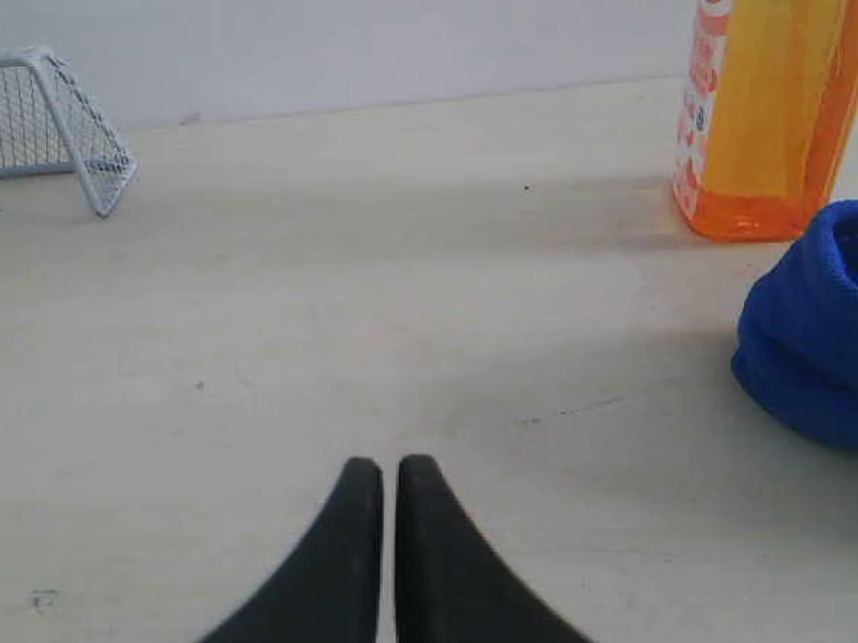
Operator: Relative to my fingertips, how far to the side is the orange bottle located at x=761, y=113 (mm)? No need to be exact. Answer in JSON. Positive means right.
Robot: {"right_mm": 203}
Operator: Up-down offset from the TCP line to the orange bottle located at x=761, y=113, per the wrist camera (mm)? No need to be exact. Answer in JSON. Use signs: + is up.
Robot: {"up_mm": 40}
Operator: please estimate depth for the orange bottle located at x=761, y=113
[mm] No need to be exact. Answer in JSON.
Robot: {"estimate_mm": 388}
